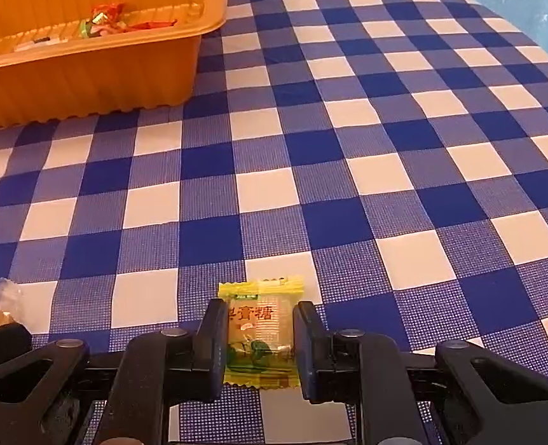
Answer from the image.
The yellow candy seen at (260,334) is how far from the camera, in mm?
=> 132
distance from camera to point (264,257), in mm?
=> 203
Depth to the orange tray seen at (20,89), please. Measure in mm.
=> 257
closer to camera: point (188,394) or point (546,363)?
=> point (188,394)
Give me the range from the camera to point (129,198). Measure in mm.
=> 234
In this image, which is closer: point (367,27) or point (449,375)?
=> point (449,375)
